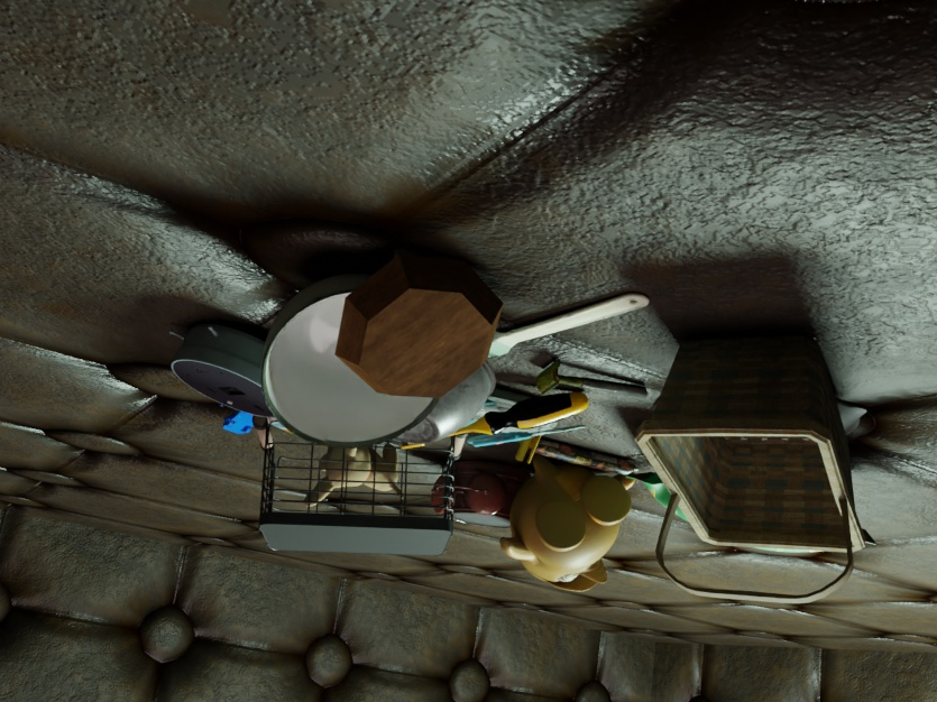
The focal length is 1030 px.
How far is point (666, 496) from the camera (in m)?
1.096
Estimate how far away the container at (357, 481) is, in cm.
117.5
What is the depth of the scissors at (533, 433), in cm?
108.2
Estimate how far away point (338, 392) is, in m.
0.807
